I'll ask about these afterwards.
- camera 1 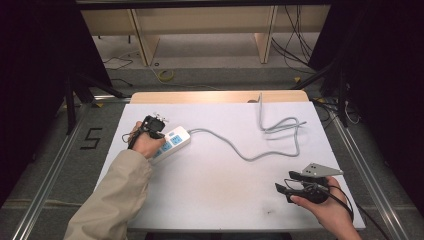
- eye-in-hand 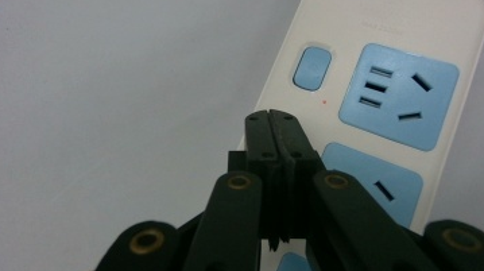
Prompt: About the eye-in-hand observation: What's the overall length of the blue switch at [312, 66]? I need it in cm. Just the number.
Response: 2

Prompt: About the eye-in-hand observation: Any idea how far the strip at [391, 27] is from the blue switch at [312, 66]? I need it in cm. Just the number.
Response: 3

